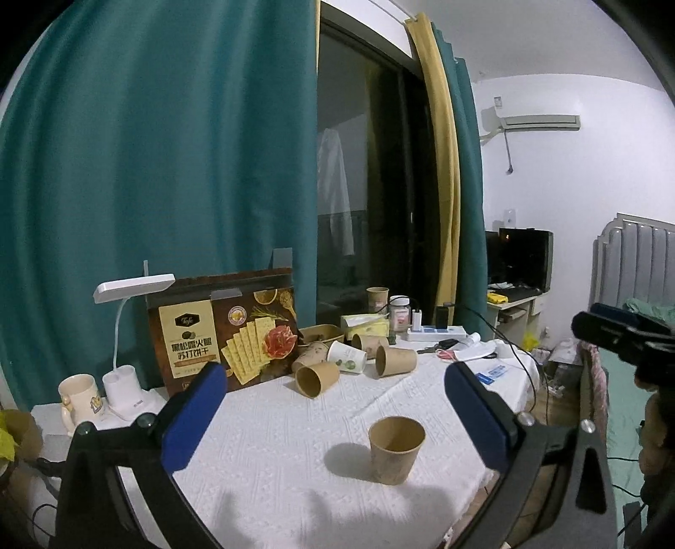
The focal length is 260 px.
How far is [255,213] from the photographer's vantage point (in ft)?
2.05

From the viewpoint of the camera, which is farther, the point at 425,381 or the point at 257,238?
the point at 257,238

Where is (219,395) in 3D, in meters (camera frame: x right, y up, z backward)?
(-0.051, -0.048, -0.099)

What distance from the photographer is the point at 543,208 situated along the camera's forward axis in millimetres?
1568

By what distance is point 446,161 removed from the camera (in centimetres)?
105.6

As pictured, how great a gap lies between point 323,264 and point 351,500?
1.39 meters

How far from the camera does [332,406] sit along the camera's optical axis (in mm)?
479

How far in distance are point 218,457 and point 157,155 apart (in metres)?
0.61

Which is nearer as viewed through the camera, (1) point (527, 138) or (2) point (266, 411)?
(2) point (266, 411)

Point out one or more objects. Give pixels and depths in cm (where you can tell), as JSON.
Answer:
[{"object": "white counter", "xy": [274, 444], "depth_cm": 36.5}, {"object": "cup", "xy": [396, 450]}]

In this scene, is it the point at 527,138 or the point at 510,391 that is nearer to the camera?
the point at 510,391

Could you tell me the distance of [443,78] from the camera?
0.98 metres

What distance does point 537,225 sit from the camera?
163.2 cm

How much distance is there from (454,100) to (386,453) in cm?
157.7

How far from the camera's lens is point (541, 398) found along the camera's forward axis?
4.325ft

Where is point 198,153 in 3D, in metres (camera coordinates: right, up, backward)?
(-0.318, 0.309, -0.486)

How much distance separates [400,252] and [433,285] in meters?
0.26

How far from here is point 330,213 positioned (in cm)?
157.2
